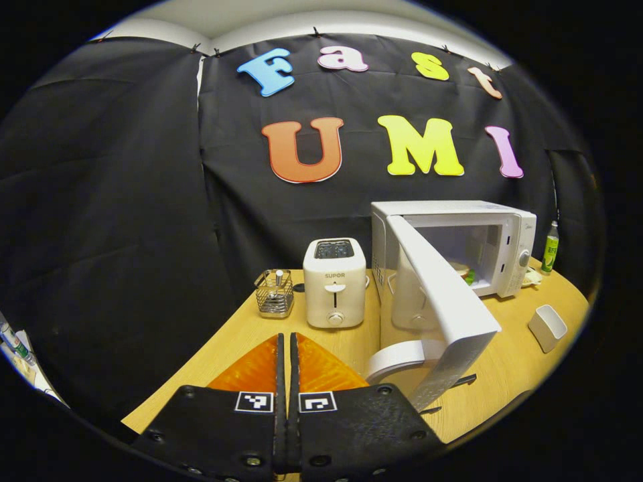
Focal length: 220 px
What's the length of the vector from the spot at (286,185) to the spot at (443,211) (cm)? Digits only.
51.6
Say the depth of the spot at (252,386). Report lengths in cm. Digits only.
7.1
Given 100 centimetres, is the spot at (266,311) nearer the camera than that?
yes
